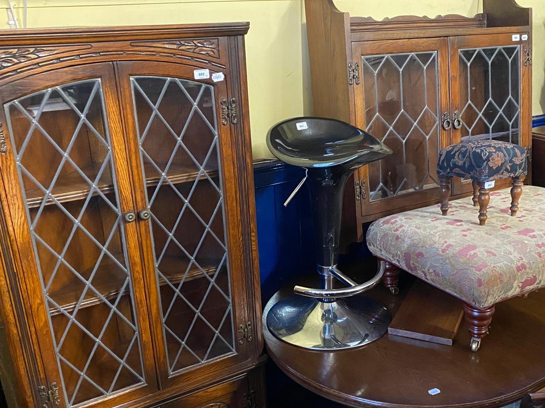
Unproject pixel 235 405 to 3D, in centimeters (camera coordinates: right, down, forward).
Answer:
(-11, 60, 167)

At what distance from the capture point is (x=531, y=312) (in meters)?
1.65

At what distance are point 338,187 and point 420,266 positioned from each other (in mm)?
333

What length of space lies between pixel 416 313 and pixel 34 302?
1004 millimetres

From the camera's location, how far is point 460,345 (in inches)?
58.9

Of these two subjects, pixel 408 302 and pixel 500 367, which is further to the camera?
pixel 408 302

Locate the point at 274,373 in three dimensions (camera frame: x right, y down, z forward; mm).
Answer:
(6, 654, 2149)

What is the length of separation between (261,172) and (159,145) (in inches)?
23.2

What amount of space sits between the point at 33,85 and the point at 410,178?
1206mm

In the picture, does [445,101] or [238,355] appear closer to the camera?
[238,355]

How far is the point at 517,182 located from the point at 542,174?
0.67 metres

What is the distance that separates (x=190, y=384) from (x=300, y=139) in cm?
75

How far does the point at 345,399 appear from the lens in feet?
4.38

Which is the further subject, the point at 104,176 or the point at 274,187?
the point at 274,187

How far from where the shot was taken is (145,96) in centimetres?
134

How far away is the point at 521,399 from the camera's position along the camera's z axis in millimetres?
1262

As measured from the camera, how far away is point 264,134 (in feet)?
6.41

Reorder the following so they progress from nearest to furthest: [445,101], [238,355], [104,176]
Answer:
[104,176]
[238,355]
[445,101]

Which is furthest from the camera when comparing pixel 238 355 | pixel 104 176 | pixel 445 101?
pixel 445 101

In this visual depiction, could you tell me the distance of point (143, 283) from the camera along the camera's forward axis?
144 cm

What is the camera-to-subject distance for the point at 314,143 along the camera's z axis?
1.58 m

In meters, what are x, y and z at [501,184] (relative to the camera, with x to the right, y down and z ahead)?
(0.87, -0.08, 2.09)

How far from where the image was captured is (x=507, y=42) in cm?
199
